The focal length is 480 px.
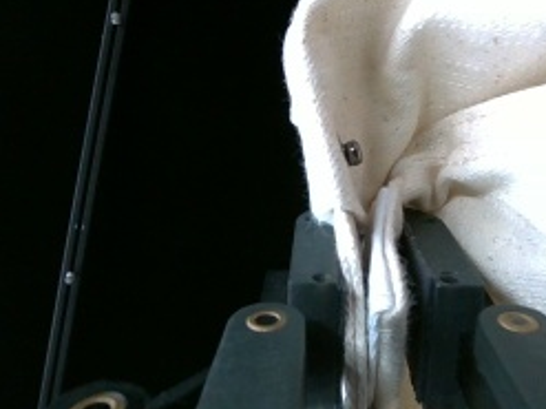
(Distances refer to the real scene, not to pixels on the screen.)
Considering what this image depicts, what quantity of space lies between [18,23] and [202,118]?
37.6 centimetres

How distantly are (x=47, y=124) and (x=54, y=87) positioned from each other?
75 mm

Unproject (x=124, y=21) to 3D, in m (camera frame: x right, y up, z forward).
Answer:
(-0.291, 0.366, 1.003)

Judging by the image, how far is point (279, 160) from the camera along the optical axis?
1.159 metres

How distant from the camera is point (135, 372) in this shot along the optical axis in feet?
3.675

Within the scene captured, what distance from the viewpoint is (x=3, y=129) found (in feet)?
3.216

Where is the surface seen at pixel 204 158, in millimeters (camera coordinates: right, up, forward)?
(-148, 103, 1103)

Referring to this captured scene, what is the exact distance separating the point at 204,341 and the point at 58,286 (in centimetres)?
34.2

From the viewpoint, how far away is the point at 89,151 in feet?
3.343

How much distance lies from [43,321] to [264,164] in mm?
578

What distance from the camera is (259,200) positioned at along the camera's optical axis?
1157 millimetres

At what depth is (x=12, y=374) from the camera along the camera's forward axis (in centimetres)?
104.7

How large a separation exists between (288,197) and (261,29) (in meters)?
0.391

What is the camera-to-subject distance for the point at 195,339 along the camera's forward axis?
3.784 feet

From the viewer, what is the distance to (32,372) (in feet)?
3.465

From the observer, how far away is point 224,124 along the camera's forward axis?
1106 millimetres

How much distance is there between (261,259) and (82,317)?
1.342ft

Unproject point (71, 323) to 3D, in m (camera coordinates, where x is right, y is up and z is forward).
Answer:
(-0.422, -0.255, 1.064)
